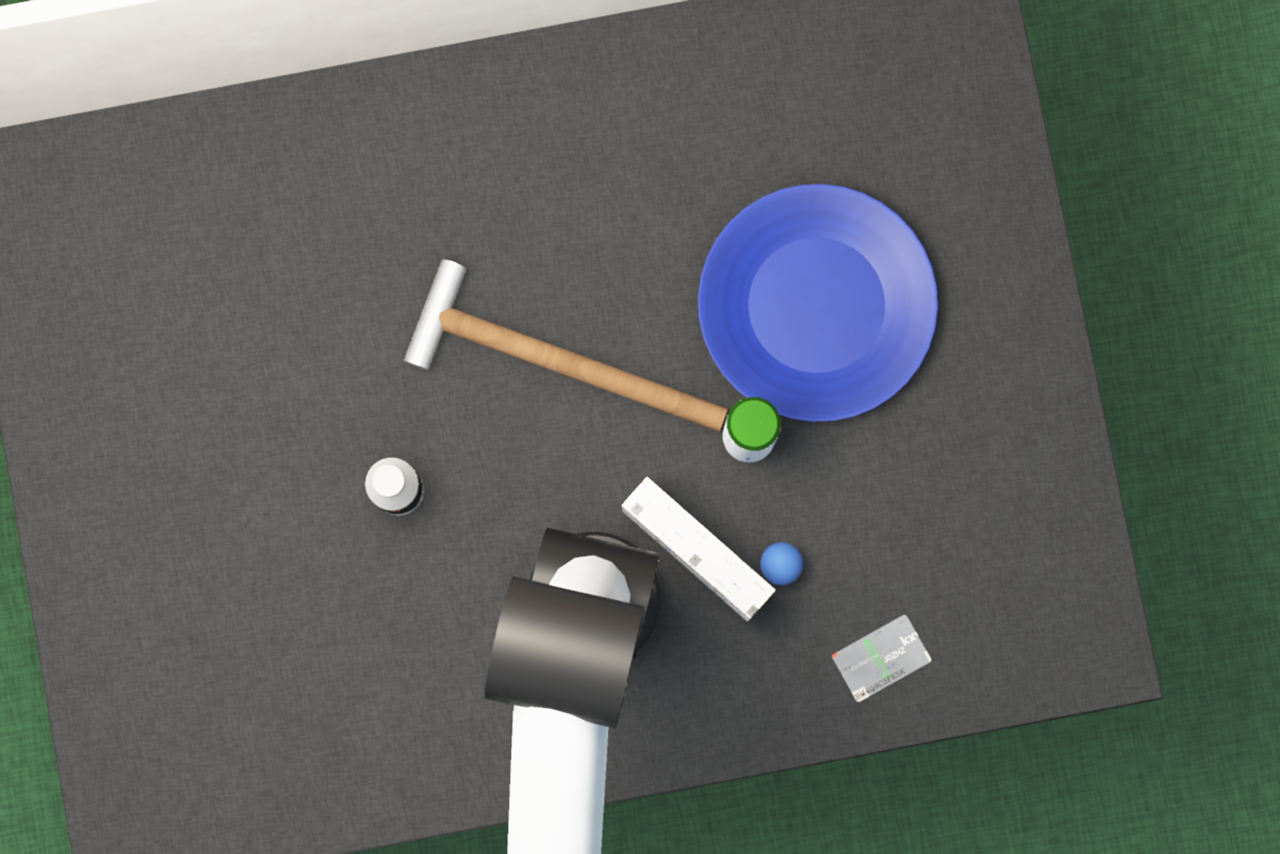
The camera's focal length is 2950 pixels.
what is distance of the card @ x=881, y=658 to the camera
A. 4.8 m
B. 3.0 m
C. 7.8 m
B
what is distance of the can @ x=751, y=429 to the camera
A. 2.9 m
B. 5.4 m
A
what is distance of the plate @ x=818, y=302 to the camera
A. 1.5 m
B. 3.0 m
B
what is distance of the box @ x=697, y=549 to the camera
A. 5.6 m
B. 21.1 m
C. 2.9 m
D. 10.9 m
C
what is distance of pixel x=181, y=112 to the camera
A. 5.1 m
B. 8.7 m
C. 1.8 m
D. 3.0 m
D
what is distance of pixel x=870, y=355 to the camera
A. 14.3 m
B. 3.0 m
C. 6.5 m
B
Pixel x=881, y=345 is how far from the camera?
A. 0.9 m
B. 0.5 m
C. 1.6 m
D. 3.0 m
D
